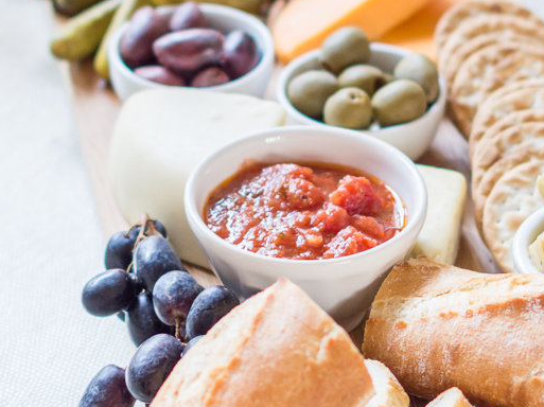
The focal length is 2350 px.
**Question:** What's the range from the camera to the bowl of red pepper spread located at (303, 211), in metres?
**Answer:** roughly 0.763 m

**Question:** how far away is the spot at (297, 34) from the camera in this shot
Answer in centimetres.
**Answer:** roughly 89.9 cm

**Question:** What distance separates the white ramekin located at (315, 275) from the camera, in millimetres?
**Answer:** roughly 737 mm

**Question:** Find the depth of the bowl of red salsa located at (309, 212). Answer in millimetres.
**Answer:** roughly 763 mm

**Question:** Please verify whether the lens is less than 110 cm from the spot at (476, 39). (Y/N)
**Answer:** Y

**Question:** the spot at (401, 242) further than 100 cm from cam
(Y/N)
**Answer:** N

